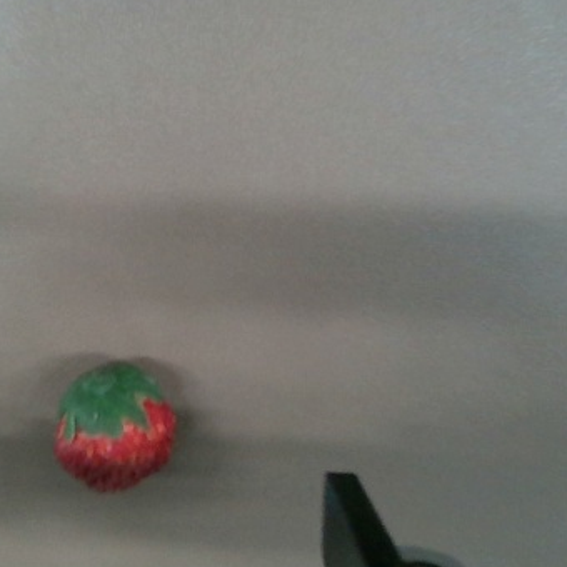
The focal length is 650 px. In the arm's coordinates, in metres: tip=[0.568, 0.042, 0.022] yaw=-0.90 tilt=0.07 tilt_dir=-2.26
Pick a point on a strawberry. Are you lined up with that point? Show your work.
Strawberry: pixel (117, 422)
Going straight down, the gripper lands at: (149, 471)
Gap right in the picture ≈ -0.009 m
Gap up in the picture ≈ 0.015 m
Picture right, in the arm's axes = (cos(yaw), sin(yaw)) = (cos(-0.90), sin(-0.90)) = (0.622, -0.783)
Picture up, in the arm's axes = (-sin(yaw), cos(yaw)) = (0.783, 0.622)
Move = gap right × picture right + gap up × picture up = -0.009 × (0.622, -0.783) + 0.015 × (0.783, 0.622) = (0.006, 0.016) m
Target = tip + move = (0.568, 0.042) + (0.006, 0.016) = (0.574, 0.058) m
Length of the move = √(0.006² + 0.016²) = 0.017 m
Lined up (within 0.02 m)? 0.017 < 0.02, so yes
